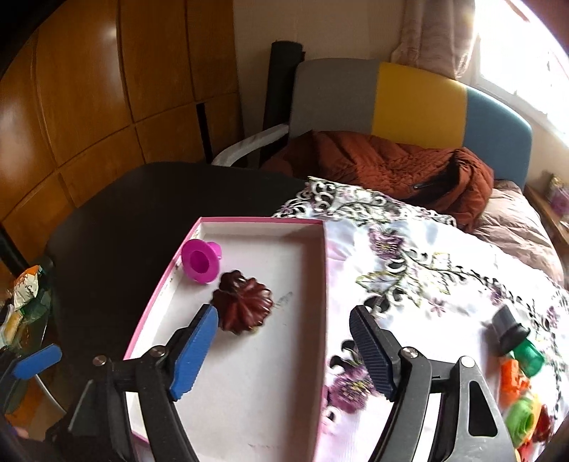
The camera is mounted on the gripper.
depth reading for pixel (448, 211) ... 461 mm.
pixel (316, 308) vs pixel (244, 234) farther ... Pixel (244, 234).
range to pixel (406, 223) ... 335 mm.
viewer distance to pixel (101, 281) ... 272 mm.
